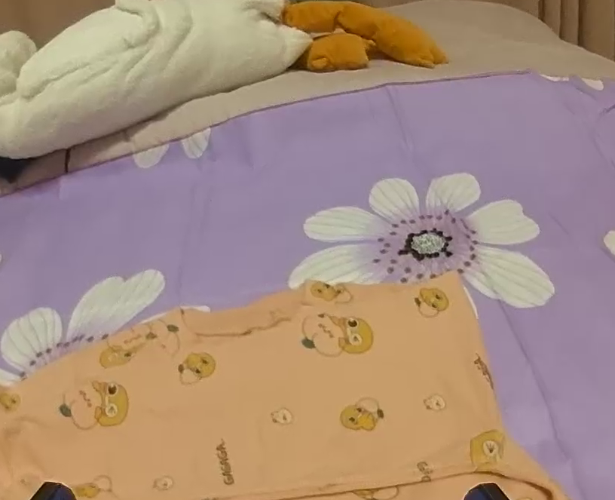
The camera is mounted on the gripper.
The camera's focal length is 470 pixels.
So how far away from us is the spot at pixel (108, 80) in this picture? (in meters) approximately 0.555 m
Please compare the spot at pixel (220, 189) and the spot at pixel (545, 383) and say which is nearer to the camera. the spot at pixel (545, 383)
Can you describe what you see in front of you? An orange garment with a duck-like cartoon print lies on purple fabric with big white flowers, with a white plush toy with orange parts lying behind it.
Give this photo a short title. Clothing laid out on a bed
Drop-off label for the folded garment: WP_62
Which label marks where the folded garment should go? WP_62
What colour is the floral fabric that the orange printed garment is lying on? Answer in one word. Purple
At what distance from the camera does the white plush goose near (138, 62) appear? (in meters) approximately 0.568 m
